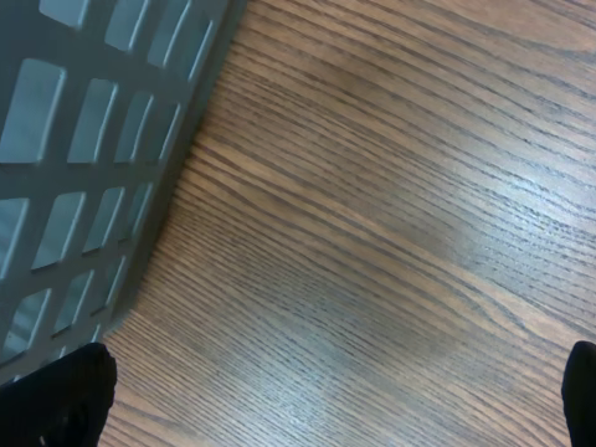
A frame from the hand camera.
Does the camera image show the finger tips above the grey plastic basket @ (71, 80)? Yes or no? No.
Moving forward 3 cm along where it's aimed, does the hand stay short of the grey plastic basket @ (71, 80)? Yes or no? yes
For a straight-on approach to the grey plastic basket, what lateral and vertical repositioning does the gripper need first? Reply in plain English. You point straight at the grey plastic basket after moving 6.9 cm left and 6.0 cm up.
